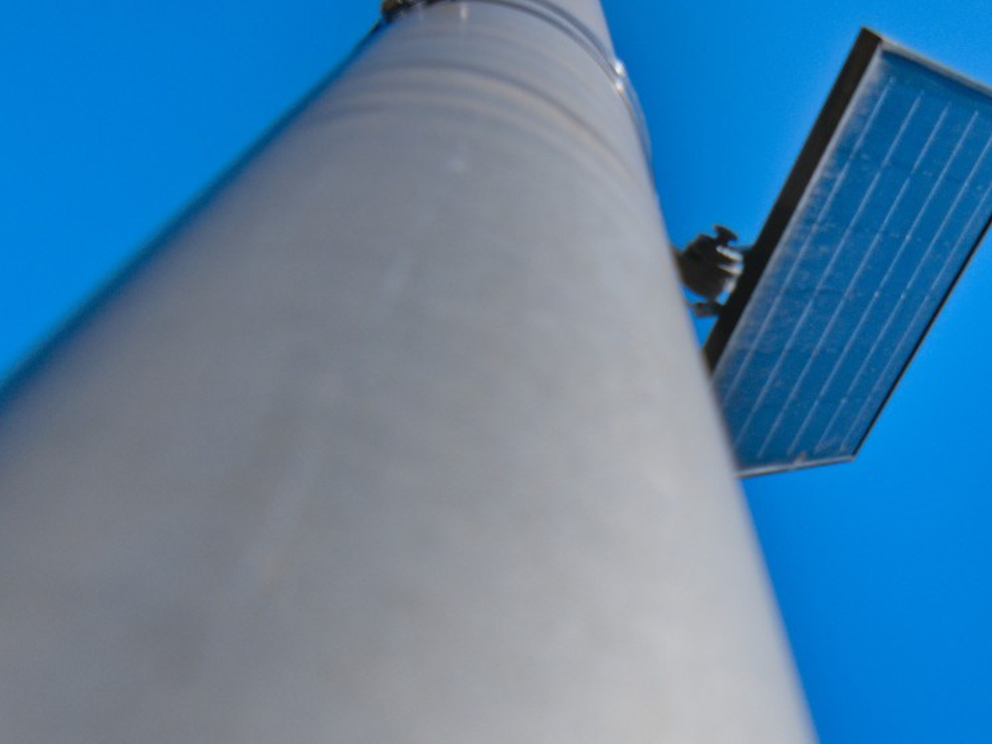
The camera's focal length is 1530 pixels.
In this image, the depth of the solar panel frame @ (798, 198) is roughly 3276 mm.
